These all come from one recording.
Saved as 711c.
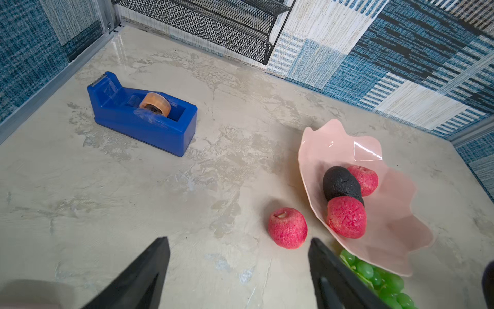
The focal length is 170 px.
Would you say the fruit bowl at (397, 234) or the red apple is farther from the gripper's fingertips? The fruit bowl
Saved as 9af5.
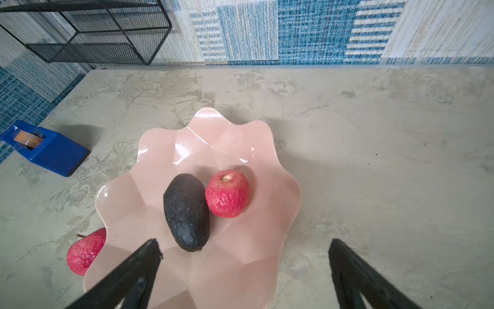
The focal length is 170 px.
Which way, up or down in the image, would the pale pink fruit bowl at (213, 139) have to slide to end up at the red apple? Down
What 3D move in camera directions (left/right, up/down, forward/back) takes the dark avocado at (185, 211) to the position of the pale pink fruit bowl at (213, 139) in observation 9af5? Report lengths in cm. Right 2.0 centimeters, then up 8.4 centimeters, then forward 7.3 centimeters
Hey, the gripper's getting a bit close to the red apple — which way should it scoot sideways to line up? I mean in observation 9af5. Left
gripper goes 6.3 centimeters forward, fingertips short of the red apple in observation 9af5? Yes
